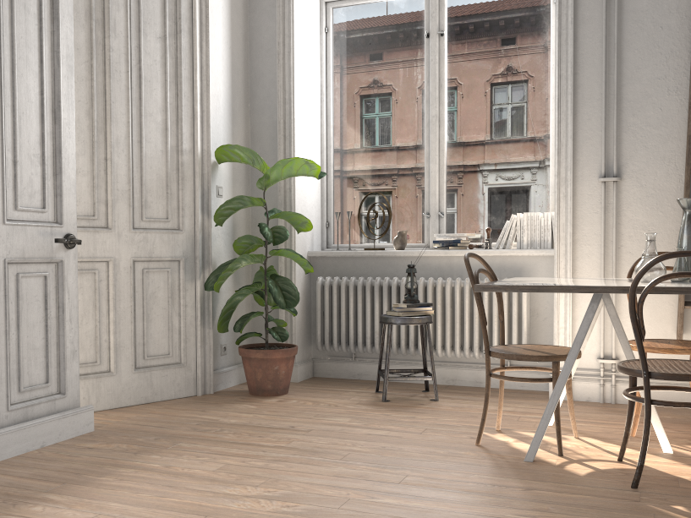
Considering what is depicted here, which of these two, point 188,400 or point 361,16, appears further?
point 361,16

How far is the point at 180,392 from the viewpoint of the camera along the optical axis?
4.74 meters

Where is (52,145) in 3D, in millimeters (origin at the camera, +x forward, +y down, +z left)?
(3699, -559, 1450)

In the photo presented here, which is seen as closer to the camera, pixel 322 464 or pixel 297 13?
pixel 322 464

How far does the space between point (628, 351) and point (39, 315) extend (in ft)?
9.18

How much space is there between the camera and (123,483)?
116 inches

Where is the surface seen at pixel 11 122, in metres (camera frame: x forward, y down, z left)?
(3.46, -0.63, 1.54)

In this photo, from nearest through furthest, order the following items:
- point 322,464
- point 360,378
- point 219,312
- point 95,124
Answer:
point 322,464
point 95,124
point 219,312
point 360,378

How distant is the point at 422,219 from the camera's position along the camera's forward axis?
5.54 metres

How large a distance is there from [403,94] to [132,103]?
203 cm

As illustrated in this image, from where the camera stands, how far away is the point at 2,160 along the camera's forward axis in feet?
11.1

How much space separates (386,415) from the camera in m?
4.23

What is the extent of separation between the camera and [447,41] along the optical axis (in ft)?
17.9

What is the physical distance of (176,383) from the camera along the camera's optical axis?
472 centimetres

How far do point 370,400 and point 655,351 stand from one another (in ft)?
5.73

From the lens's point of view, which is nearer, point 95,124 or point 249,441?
point 249,441

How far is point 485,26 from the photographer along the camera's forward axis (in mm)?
5365

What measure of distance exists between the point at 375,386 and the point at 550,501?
8.16 ft

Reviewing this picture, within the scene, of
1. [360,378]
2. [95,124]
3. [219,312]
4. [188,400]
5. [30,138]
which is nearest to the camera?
[30,138]

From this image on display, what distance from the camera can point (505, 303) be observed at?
490 cm

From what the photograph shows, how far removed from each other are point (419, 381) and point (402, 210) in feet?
4.16

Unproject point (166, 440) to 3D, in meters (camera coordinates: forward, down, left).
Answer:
(3.65, 0.89, 0.88)

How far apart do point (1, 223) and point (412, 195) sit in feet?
9.91
